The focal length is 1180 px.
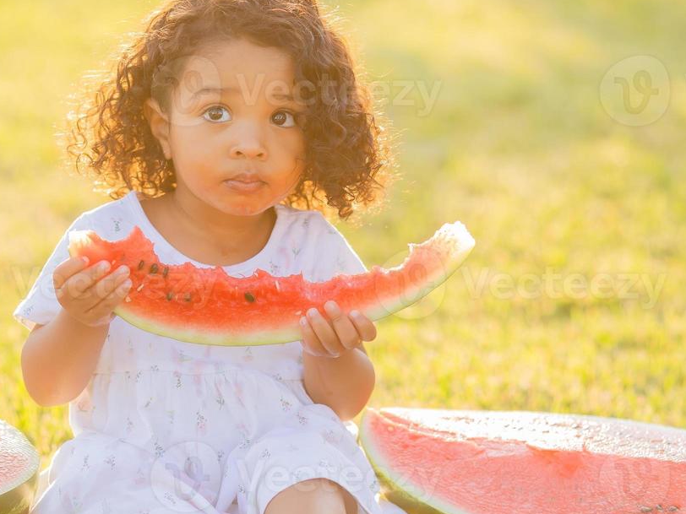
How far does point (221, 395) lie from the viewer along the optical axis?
11.1 feet

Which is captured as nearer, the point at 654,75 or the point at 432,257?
the point at 432,257

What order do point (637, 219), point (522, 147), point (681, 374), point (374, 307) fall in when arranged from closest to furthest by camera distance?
point (374, 307)
point (681, 374)
point (637, 219)
point (522, 147)

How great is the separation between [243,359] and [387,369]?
5.65 feet

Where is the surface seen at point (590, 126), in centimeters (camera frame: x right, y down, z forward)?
(186, -98, 914)

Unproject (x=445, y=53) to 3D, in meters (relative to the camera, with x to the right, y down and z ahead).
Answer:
(0.91, -1.81, 10.72)

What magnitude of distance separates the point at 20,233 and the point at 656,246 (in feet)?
11.9

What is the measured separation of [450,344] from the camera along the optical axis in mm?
5423

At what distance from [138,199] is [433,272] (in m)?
0.98

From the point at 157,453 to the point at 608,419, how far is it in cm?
157

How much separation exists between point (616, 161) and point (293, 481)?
224 inches

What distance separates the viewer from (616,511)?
11.4ft

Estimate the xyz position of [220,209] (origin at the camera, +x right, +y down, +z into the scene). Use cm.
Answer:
(-37, -14, 349)

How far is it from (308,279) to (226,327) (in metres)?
0.50

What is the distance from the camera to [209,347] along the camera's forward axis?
11.4 feet

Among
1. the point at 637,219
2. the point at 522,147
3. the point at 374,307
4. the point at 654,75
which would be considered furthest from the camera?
the point at 654,75

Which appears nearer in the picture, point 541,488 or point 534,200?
point 541,488

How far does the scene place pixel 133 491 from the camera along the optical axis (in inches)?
125

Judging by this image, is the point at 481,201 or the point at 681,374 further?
the point at 481,201

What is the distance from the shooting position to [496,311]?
5902 millimetres

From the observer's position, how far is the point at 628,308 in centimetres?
595

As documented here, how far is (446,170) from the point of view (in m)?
8.13

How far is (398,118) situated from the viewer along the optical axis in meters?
9.25
